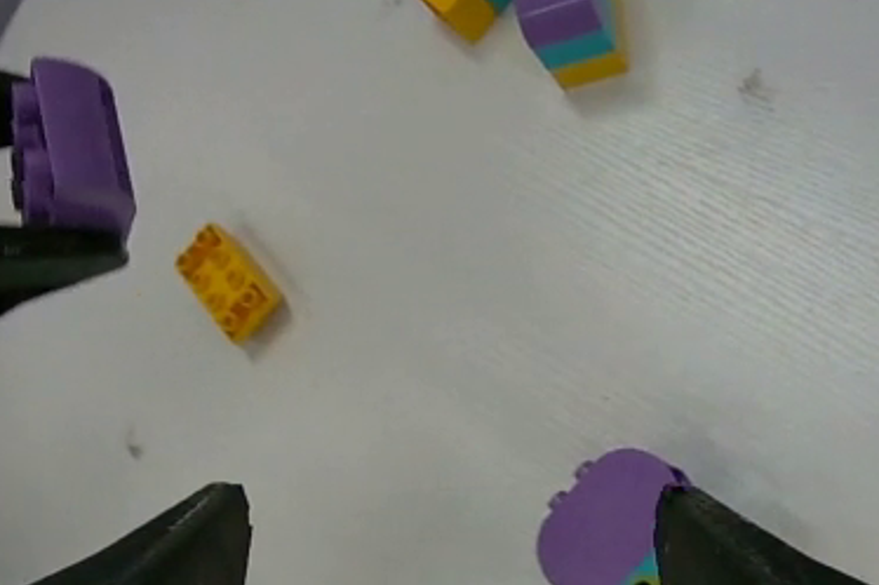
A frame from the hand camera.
Side of the purple oval plastic brick at (600, 525) with respect to the end effector: left or right? Right.
Forward gap along the gripper's axis between gripper tips and the purple oval plastic brick at (600, 525)? In centimeters, please. Roughly is fine. ~10 centimeters.
